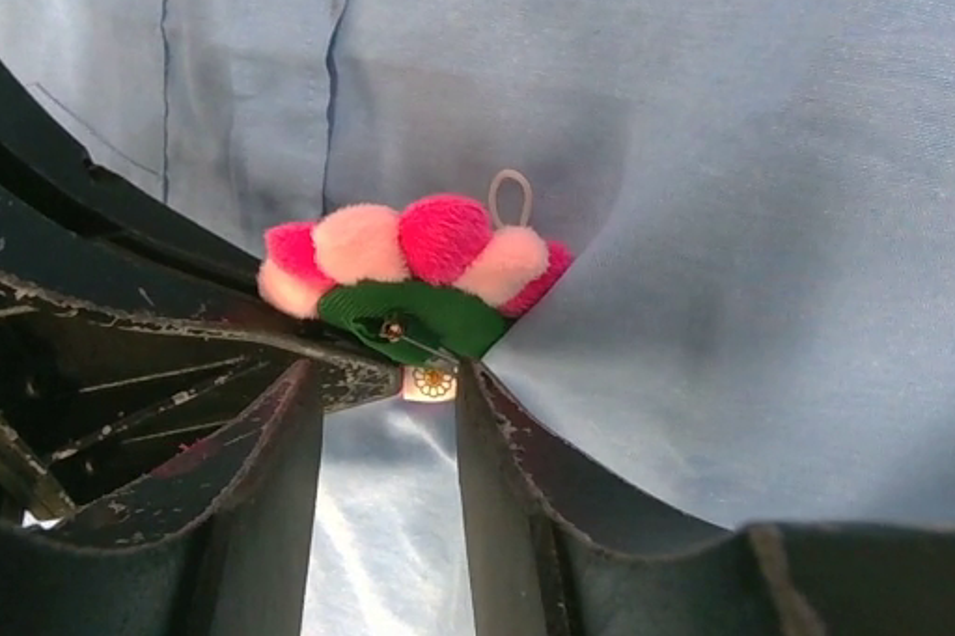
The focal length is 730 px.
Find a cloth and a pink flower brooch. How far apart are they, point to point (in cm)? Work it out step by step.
Cloth: pixel (724, 28), depth ≈ 13.0 cm
Pink flower brooch: pixel (429, 284), depth ≈ 14.5 cm
Gap in the image plane ≈ 7.0 cm
Depth gap = 14.5 - 13.0 = 1.5 cm
Straight-line distance = √(gap in the image plane² + depth gap²) = √(7.0² + 1.5²) = 7.2 cm
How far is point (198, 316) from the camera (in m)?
0.143
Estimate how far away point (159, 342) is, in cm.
14.6
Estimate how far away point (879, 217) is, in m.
0.125
